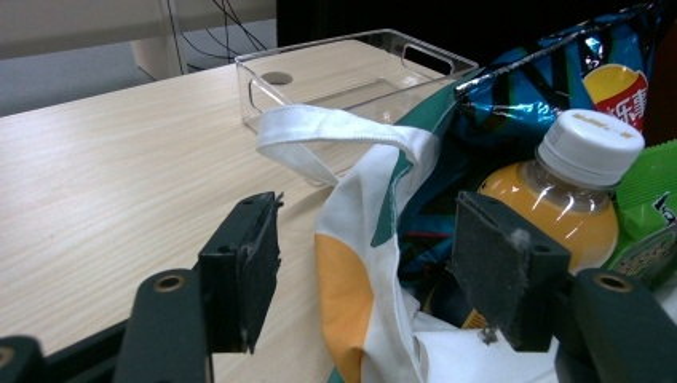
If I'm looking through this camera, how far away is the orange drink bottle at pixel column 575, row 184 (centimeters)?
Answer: It's roughly 13.3 cm from the lens.
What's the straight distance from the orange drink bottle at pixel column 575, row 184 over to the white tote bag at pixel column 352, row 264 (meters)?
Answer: It's about 0.123 m.
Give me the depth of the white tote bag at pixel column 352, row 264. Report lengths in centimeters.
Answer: Roughly 21.0 cm.
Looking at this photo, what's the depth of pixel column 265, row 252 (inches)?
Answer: Its depth is about 3.3 in.
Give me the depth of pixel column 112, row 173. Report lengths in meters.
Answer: I'd estimate 0.333 m.
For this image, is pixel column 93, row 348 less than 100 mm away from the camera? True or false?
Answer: True
